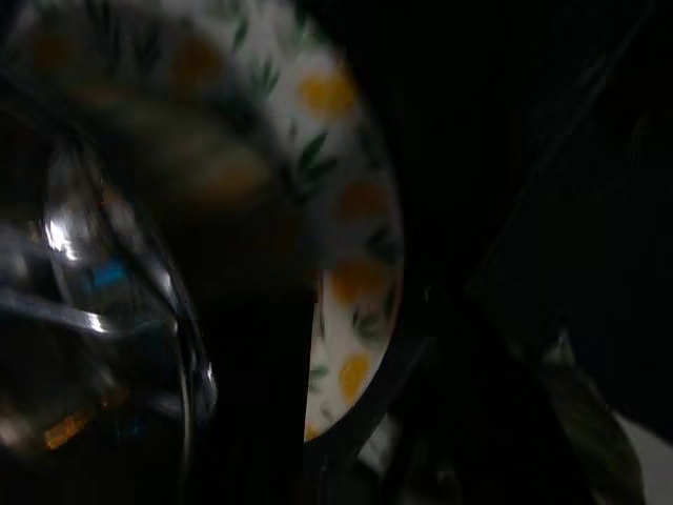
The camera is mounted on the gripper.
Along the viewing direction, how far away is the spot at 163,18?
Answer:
106 millimeters
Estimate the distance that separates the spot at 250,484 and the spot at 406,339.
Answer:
82 millimeters
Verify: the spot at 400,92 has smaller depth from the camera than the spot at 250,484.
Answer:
No
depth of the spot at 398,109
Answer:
117 millimeters
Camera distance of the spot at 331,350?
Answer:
127 millimeters
